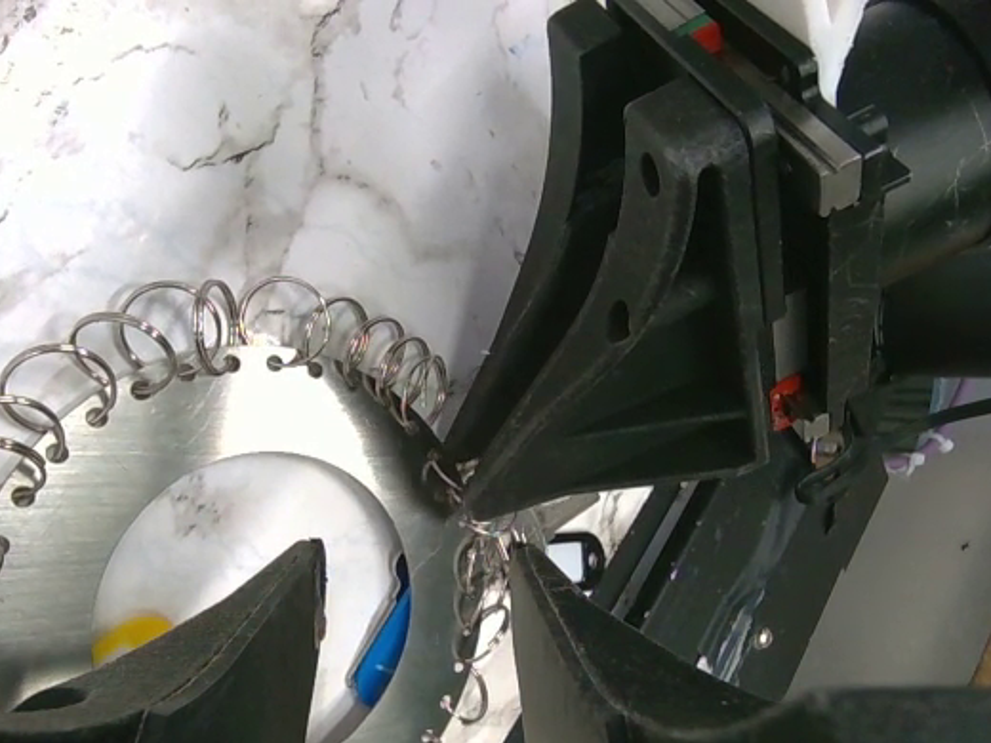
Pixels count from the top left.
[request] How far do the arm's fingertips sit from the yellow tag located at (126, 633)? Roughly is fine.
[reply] 0.08 meters
